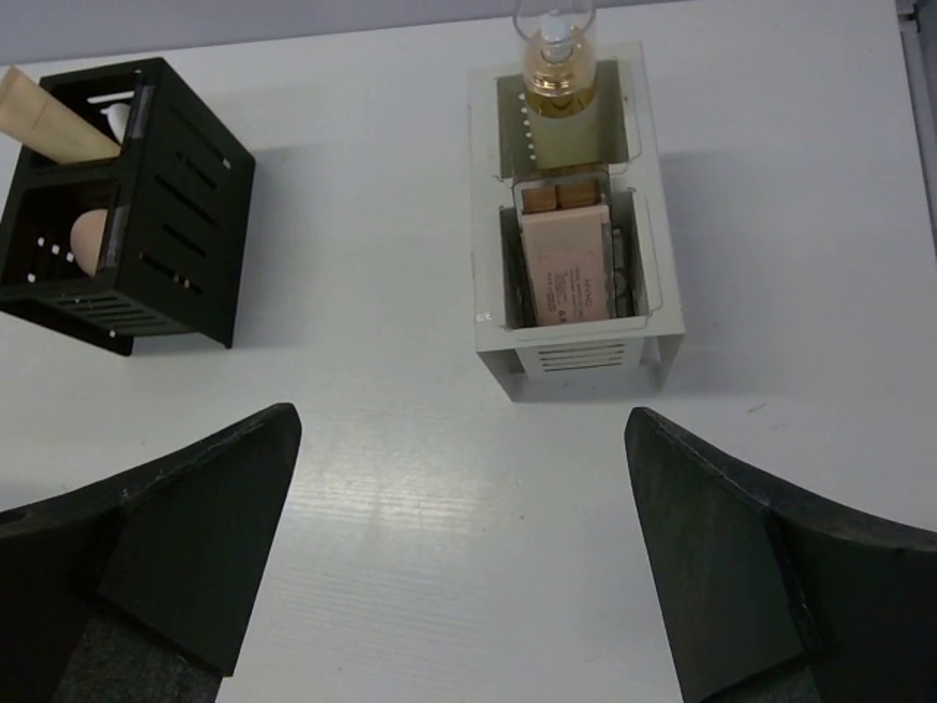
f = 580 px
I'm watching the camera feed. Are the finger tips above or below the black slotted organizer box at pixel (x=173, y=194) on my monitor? below
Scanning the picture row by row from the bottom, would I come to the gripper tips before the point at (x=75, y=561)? no
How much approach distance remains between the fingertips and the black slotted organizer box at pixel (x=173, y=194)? about 0.276 meters
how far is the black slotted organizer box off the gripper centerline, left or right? 0.225 meters to the left
